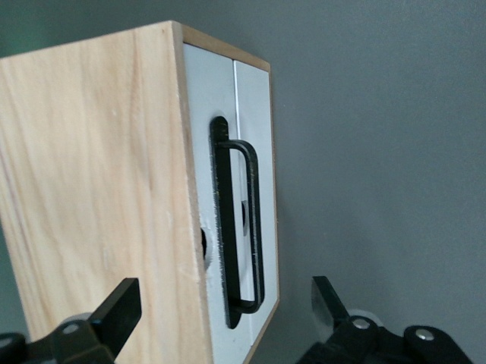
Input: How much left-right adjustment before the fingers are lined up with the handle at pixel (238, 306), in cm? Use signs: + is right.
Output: 0.4
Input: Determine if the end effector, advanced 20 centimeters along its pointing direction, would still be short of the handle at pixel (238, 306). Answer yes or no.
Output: No.
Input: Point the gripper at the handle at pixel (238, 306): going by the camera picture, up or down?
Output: down
